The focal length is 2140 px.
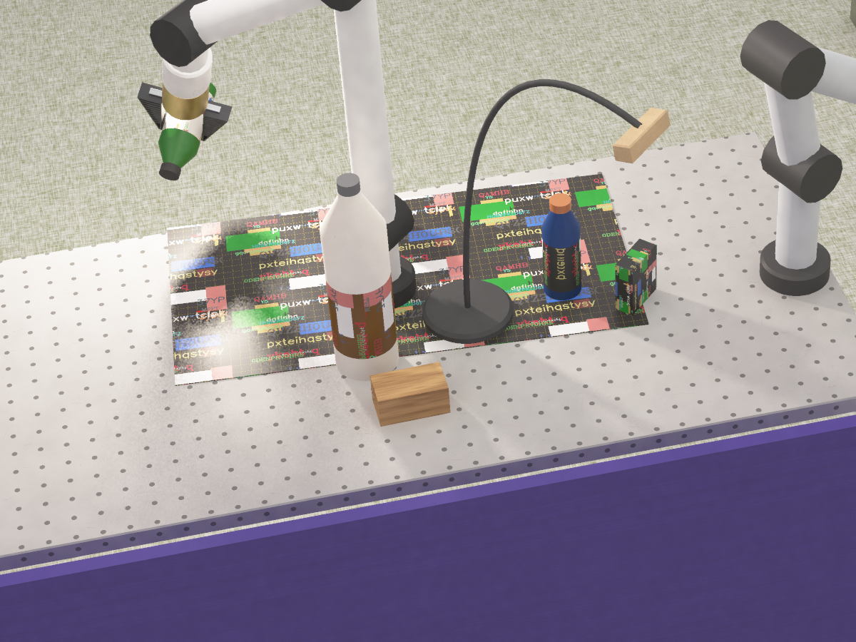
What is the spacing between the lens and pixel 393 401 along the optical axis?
282.9cm

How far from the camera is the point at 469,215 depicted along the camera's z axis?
287.9 centimetres

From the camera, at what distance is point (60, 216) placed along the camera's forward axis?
431.2cm

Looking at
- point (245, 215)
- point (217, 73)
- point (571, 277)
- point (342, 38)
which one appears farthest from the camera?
point (217, 73)

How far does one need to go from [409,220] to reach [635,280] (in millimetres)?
325

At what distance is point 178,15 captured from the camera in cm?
281.5

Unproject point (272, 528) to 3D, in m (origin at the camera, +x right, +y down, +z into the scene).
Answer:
(-0.187, 0.251, 2.578)

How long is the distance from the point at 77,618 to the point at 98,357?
50.9cm

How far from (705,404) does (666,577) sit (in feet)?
0.803

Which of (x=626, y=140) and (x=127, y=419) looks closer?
(x=626, y=140)

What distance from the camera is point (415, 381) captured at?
9.344ft

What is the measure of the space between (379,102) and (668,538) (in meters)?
0.685

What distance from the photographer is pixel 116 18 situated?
15.937ft

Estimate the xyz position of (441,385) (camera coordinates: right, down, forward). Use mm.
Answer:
(18, 86, 2840)

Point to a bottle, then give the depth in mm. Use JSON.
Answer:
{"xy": [561, 250], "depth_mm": 2962}

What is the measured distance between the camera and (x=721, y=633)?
2855 millimetres

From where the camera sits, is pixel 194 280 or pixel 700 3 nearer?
pixel 194 280

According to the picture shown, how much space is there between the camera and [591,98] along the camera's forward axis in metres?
2.612
